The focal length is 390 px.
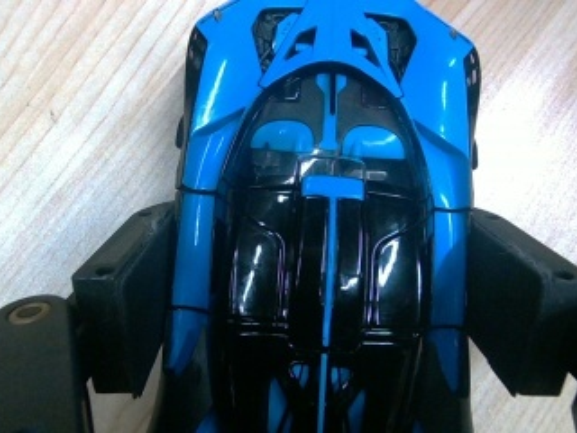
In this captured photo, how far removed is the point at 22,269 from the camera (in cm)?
10.3

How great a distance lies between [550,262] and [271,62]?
0.064 meters

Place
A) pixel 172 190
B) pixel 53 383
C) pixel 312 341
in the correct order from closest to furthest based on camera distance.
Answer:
pixel 53 383, pixel 312 341, pixel 172 190

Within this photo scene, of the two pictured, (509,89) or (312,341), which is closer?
(312,341)

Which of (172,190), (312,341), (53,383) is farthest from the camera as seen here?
(172,190)

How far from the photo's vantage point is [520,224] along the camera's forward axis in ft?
0.361

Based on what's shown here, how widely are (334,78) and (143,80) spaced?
0.062 meters

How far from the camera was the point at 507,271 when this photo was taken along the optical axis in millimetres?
71

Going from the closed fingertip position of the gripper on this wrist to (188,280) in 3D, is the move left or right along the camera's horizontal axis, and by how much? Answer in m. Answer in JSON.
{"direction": "left", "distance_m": 0.025}

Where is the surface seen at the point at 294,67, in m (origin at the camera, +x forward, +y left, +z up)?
(0.080, -0.001, 0.030)

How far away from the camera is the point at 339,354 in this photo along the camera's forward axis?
69 millimetres

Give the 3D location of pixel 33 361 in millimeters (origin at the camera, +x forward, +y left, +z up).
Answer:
(49, 33, -19)

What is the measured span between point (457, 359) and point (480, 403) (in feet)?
0.127

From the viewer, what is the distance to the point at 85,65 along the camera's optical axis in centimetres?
11.2

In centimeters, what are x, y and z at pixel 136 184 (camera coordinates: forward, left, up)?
(10.8, 4.3, 0.9)

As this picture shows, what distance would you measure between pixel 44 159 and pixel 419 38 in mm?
102

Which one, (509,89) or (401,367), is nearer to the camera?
(401,367)

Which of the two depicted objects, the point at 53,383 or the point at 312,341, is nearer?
the point at 53,383

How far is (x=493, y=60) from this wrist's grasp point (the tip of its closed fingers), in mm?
76

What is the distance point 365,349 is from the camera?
0.070m

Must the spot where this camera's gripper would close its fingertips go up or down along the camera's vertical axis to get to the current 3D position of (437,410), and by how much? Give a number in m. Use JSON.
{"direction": "down", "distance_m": 0.028}

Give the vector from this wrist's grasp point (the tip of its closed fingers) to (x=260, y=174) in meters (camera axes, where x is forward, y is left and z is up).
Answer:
(-0.038, 0.011, 0.016)

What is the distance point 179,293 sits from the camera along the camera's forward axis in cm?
7.6

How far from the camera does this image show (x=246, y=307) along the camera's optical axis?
71 millimetres

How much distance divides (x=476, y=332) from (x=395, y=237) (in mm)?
28

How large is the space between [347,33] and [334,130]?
0.023m

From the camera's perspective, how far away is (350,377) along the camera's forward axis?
2.74 inches
